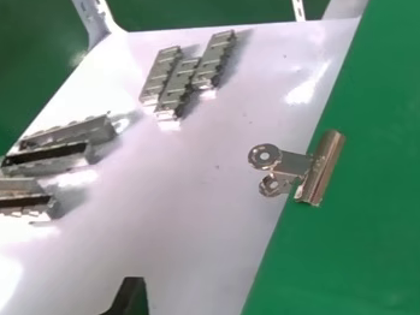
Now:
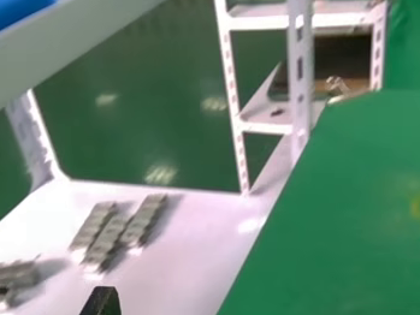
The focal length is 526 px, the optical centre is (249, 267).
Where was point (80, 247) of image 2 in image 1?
[150, 96]
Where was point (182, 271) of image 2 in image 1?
[262, 106]
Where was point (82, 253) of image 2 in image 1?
[153, 102]
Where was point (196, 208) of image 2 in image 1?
[268, 41]
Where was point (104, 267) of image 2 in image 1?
[179, 113]
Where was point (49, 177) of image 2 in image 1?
[106, 32]
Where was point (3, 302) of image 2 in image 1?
[82, 159]
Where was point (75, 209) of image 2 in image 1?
[137, 61]
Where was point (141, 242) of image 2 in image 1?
[214, 83]
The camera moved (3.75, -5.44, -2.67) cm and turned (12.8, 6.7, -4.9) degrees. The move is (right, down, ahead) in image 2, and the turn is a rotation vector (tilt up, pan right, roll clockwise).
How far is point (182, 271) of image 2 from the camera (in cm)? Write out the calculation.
Match in image 1: (262, 106)
Lens distortion: small
Corrected for the turn = (262, 106) rotated by (-12.8, -6.7, 4.9) degrees = (209, 227)
Shift in y = 227 - 271 = -44 px
Pixels from centre = 227 - 267 = -40 px
Depth = (focal length * move down - pixels from centre * move ahead) / shift = (526 * (-5.44) - (-40) * (-2.67)) / (-44) = (-2861.44 - 106.8) / (-44) = -2968.24 / (-44) = 67.5 cm
